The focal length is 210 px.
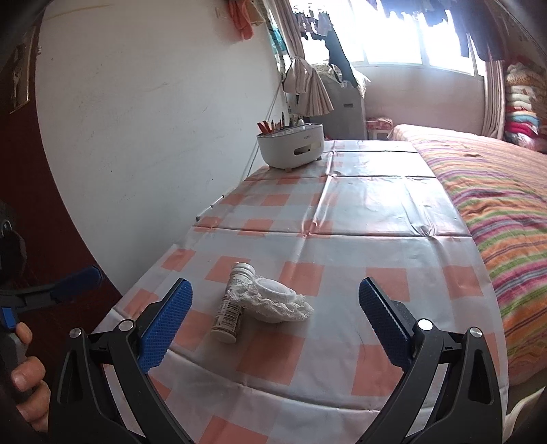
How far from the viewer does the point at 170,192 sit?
2.055ft

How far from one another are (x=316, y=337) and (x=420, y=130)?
4.157ft

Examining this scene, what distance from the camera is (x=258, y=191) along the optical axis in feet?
1.777

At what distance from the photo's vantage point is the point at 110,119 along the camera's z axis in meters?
0.385

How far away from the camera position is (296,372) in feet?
0.534

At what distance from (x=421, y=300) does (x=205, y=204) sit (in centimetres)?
75.3

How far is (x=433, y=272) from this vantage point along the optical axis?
0.214 m

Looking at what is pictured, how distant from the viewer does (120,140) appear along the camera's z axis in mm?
431

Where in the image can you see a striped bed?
(495, 191)

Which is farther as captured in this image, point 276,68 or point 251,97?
point 276,68

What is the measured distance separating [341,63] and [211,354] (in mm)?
1945

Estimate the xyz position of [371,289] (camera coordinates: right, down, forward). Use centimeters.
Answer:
(4.9, 3.3, 9.5)

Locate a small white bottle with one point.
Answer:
(232, 305)

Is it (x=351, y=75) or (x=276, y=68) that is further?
(x=351, y=75)

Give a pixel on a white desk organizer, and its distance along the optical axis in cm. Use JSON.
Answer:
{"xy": [290, 145], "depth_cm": 57.6}

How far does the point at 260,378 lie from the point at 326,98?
1.783 metres

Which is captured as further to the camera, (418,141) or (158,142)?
(418,141)

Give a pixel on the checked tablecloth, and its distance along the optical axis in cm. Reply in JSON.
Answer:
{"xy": [358, 211], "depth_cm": 37.1}

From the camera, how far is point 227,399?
0.474ft

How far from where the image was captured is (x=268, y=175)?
0.636 meters

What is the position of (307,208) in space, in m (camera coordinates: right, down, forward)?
(0.065, -0.030, 0.416)

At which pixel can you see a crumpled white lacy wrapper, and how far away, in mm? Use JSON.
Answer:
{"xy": [277, 305], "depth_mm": 188}
